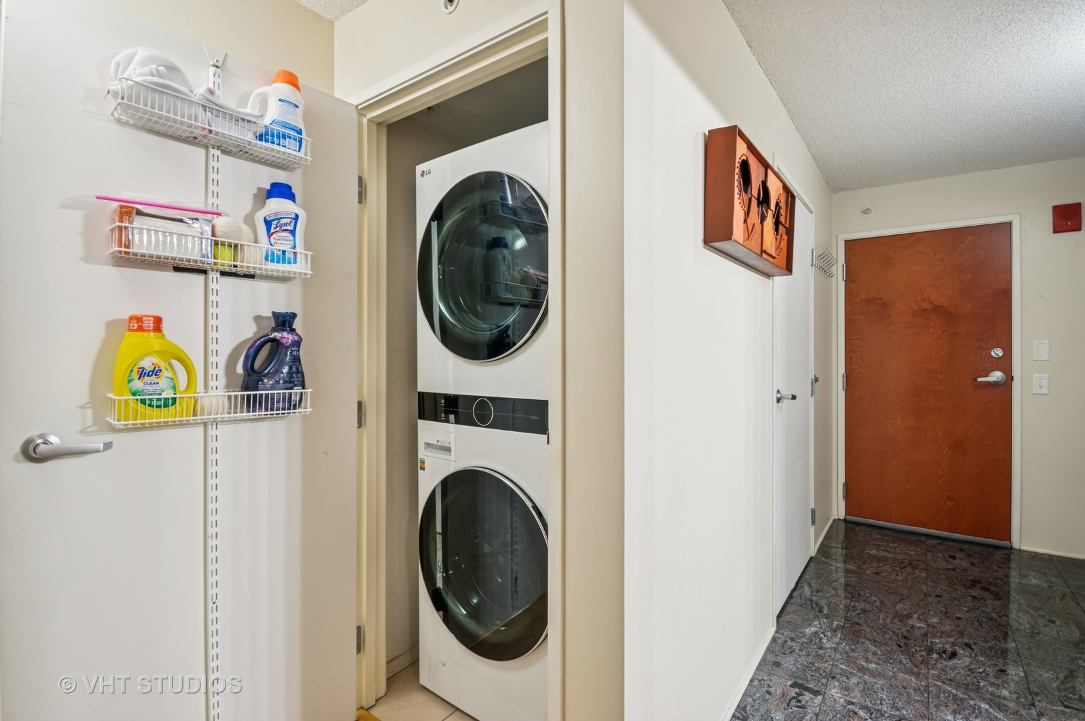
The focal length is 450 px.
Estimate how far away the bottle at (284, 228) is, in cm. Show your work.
Endpoints: (284, 182), (276, 264)
Actual size ≈ 23.6 cm
Size in the image = sqrt((284 - 276)^2 + (264 - 182)^2) = 82 px
Depth = focal length * actual size / size in the image = 450 * 23.6 / 82 = 129.5 cm
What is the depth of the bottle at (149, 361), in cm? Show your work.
Endpoints: (150, 314), (150, 421)
Actual size ≈ 26.1 cm
Size in the image = 421 - 314 = 107 px
Depth = focal length * actual size / size in the image = 450 * 26.1 / 107 = 109.8 cm
